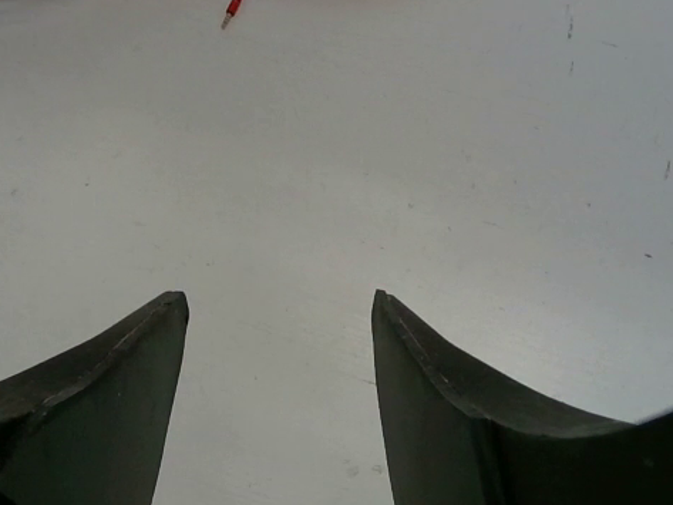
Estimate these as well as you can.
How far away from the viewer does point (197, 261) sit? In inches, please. 15.4 inches, roughly.
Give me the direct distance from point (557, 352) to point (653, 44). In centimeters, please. They're about 26.0 centimeters apart.
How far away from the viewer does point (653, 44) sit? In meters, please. The camera is 0.446 meters from point (653, 44).
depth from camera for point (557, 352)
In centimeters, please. I'd say 37.6 centimeters.
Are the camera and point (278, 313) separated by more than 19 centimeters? yes
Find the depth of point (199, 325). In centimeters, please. Roughly 37.9 centimeters.
